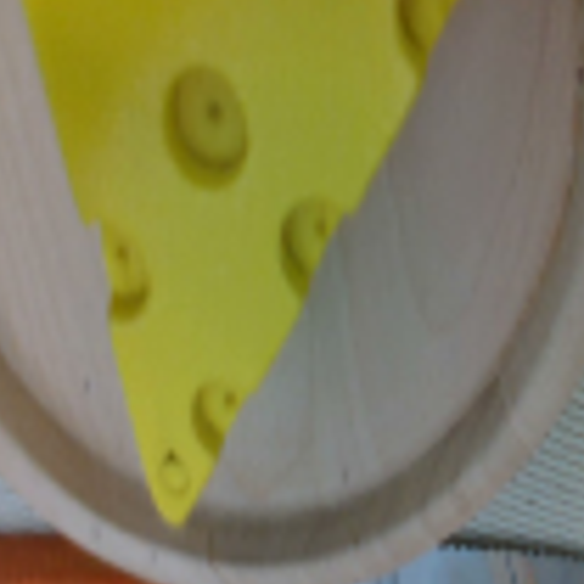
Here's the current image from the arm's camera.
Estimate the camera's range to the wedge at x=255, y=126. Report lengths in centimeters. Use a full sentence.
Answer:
The range from the camera to the wedge at x=255, y=126 is 7.4 centimeters.
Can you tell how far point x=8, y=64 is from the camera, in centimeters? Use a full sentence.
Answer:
Measured from the camera, point x=8, y=64 is 10.3 centimeters away.
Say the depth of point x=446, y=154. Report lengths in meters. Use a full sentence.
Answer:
From the lens, point x=446, y=154 is about 0.107 meters away.
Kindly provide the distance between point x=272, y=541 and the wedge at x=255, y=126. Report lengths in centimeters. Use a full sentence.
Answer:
From point x=272, y=541 to the wedge at x=255, y=126 it is 7.2 centimeters.
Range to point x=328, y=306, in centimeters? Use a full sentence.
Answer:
From where the picture was taken, point x=328, y=306 is about 11.7 centimeters away.
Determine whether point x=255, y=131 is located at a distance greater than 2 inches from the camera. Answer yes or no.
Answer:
yes
